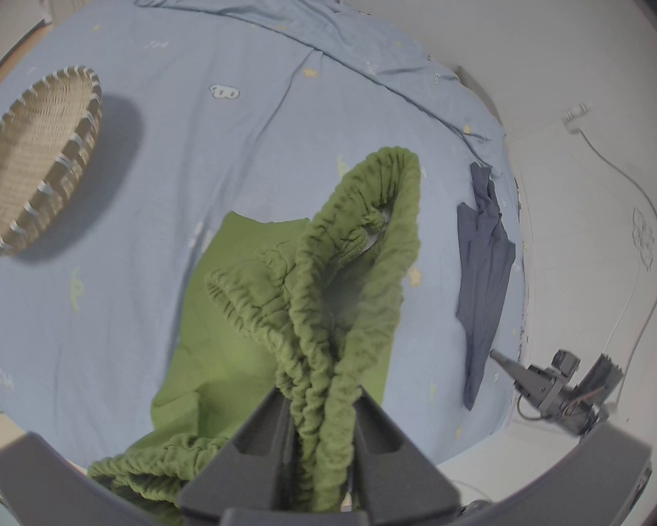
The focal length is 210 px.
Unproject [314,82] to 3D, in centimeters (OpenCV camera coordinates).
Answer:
(-2.2, -35.9, 33.3)

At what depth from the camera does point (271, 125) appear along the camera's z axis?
28.0 centimetres

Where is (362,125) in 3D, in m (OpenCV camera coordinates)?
(0.070, -0.271, 0.365)

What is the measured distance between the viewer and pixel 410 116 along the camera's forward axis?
449 mm

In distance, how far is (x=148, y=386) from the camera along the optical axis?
0.166m

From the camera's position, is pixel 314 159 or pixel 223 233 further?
pixel 314 159

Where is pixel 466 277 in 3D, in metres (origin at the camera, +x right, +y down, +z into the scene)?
(0.324, 0.032, 0.435)

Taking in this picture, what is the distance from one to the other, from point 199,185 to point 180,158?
0.051 meters

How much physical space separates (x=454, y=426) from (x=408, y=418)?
0.207m

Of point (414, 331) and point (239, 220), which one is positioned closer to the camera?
point (239, 220)

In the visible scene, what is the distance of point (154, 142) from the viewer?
200 mm

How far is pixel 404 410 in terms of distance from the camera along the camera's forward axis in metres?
0.321

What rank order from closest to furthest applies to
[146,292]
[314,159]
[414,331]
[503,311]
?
[146,292] < [314,159] < [414,331] < [503,311]

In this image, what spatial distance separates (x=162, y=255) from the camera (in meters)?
0.197

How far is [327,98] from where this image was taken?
0.339 meters

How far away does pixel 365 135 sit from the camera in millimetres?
363

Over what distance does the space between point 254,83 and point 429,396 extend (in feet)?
2.207

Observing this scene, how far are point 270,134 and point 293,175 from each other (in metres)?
0.078

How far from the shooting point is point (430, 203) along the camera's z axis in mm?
418

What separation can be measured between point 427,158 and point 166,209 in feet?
1.734

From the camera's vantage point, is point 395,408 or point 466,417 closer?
point 395,408

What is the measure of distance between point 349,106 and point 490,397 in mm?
872

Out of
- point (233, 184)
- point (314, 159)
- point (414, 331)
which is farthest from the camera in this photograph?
point (414, 331)
